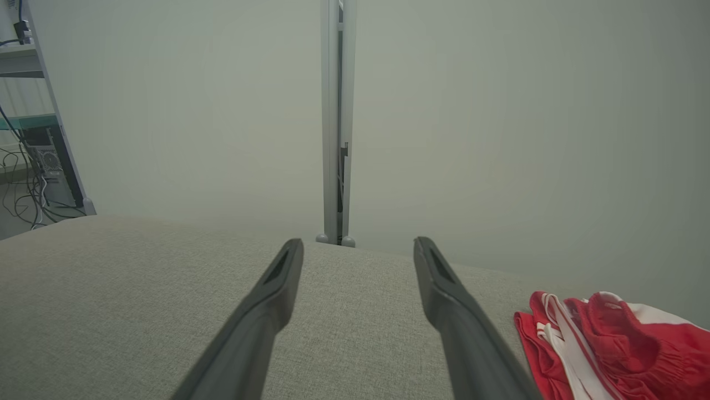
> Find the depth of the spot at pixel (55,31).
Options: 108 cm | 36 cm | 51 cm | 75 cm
75 cm
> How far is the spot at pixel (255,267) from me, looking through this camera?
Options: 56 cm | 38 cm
38 cm
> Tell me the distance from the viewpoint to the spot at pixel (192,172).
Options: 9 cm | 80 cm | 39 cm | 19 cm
80 cm
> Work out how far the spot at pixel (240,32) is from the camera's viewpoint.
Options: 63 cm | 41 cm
63 cm
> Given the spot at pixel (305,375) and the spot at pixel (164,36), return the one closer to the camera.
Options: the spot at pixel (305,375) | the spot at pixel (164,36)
the spot at pixel (305,375)
